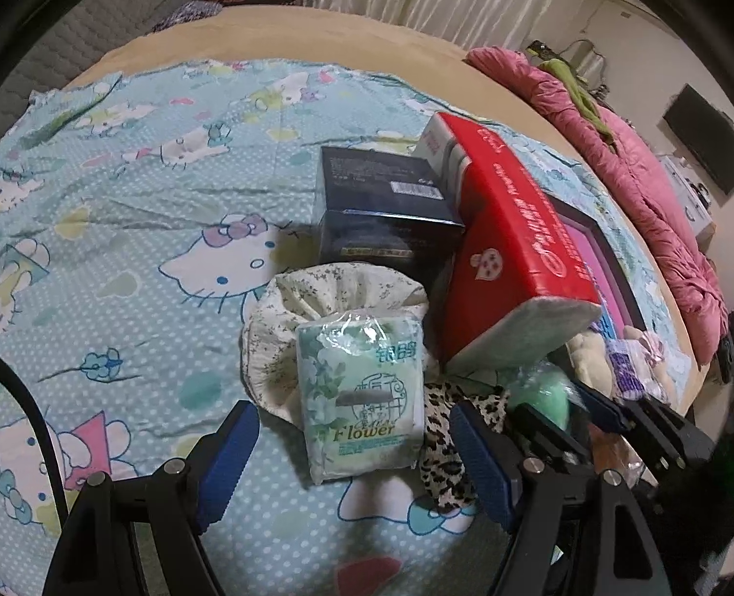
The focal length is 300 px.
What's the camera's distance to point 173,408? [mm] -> The depth is 120 millimeters.
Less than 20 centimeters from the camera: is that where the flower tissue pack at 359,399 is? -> Yes
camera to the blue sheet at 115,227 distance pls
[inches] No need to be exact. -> The camera is 6 inches from the blue sheet at 115,227.
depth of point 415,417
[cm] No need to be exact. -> Close to 13 centimeters.
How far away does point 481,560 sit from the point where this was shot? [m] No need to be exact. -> 0.12 meters or so.
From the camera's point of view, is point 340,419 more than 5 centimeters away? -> Yes
